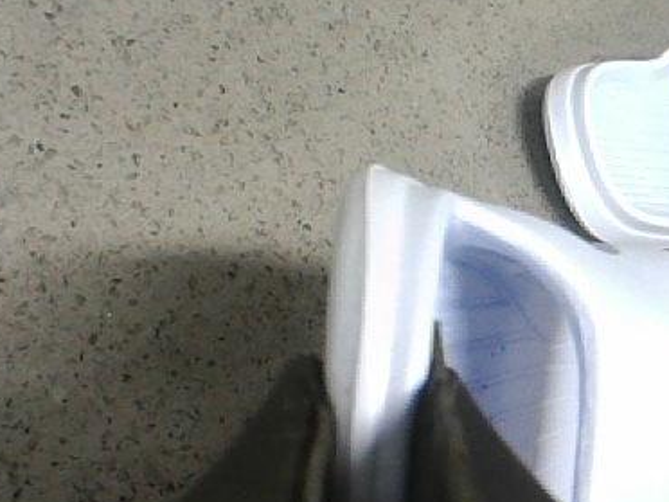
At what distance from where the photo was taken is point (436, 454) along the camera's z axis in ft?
0.319

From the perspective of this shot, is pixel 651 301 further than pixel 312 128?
No

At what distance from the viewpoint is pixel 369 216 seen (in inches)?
5.23

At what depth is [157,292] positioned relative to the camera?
9.37 inches

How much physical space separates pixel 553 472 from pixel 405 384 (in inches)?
2.46

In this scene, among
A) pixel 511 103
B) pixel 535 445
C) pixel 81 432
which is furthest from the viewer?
pixel 511 103

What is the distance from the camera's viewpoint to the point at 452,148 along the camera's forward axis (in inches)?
13.21

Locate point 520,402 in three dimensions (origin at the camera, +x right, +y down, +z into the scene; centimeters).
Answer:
(3.7, 3.0, 17.3)

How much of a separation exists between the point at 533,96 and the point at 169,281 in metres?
0.208

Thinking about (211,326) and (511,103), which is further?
(511,103)

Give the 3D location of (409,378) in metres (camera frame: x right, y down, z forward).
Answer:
(0.010, 0.017, 0.118)

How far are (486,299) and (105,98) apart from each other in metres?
0.131

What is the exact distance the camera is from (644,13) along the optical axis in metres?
0.483

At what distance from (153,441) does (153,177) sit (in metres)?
0.073

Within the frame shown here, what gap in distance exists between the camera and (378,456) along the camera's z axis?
11.3cm

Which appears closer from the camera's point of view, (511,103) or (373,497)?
(373,497)

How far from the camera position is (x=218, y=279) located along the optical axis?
251 mm

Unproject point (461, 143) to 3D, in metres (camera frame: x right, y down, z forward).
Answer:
(0.049, -0.042, 0.340)

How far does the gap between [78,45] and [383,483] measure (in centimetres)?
18.1

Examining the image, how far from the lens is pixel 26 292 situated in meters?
0.217

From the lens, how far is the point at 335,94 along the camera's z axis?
30.6cm

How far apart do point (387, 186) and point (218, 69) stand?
15.3cm

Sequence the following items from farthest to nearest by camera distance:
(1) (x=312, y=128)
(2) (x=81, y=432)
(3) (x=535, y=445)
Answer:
(1) (x=312, y=128) → (2) (x=81, y=432) → (3) (x=535, y=445)
